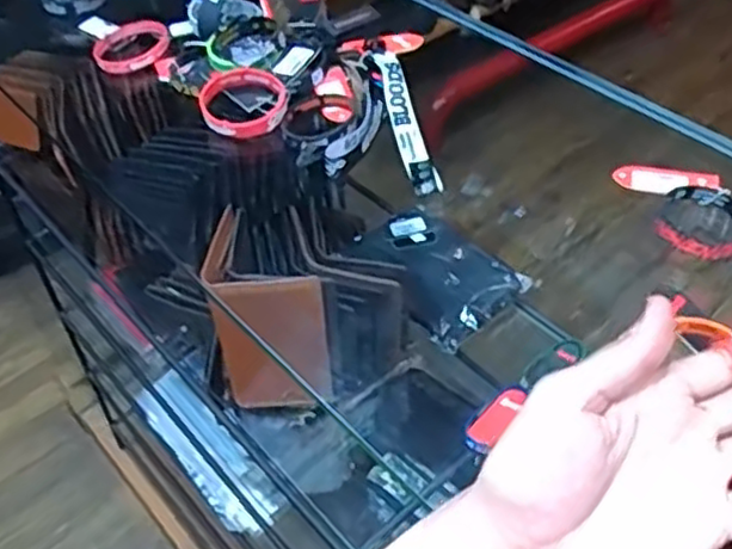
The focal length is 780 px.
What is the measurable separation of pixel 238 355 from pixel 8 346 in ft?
4.765

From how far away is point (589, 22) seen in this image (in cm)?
272.7

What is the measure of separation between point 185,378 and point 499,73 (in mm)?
1692

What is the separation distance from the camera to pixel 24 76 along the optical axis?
41.77 inches

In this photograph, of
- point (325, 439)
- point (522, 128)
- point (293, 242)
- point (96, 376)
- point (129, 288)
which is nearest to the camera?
point (293, 242)

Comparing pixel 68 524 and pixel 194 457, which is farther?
pixel 68 524

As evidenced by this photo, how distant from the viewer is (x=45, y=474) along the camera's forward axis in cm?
171.4

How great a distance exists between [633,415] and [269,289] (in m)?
0.407

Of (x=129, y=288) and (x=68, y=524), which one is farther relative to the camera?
(x=68, y=524)

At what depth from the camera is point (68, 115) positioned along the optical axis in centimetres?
102.3

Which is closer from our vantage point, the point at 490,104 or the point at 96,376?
the point at 96,376

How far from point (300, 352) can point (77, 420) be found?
1.255 metres

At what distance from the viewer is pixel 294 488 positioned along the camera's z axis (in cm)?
108.4

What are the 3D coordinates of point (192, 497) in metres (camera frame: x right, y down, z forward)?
(-0.347, 0.446, 1.598)

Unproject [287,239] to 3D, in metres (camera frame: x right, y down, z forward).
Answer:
(-0.078, -0.036, 0.780)

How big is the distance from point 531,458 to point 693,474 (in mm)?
75

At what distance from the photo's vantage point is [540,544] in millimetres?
309

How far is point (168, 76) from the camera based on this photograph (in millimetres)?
701

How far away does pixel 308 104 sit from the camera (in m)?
0.662

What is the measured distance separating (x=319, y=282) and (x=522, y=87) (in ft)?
6.676

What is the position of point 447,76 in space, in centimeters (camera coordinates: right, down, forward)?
(23.4, -57.0, 221.5)

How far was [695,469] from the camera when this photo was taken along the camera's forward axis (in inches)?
12.81

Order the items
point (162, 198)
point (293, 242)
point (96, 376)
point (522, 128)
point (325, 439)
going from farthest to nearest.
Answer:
point (522, 128) > point (96, 376) > point (325, 439) > point (162, 198) > point (293, 242)
